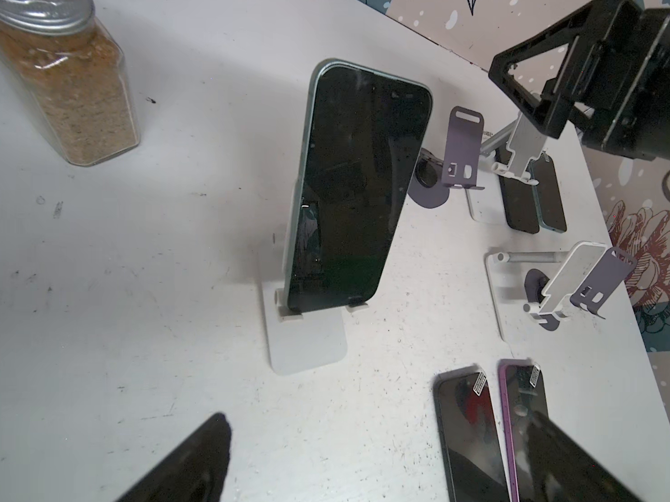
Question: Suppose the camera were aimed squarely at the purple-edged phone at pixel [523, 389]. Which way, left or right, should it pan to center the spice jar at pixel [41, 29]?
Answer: left

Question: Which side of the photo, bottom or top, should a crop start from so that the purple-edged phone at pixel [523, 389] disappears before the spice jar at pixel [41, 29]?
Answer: bottom

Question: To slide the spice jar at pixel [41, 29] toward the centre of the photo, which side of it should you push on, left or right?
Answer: left

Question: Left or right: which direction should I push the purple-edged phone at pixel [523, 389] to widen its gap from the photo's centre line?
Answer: right

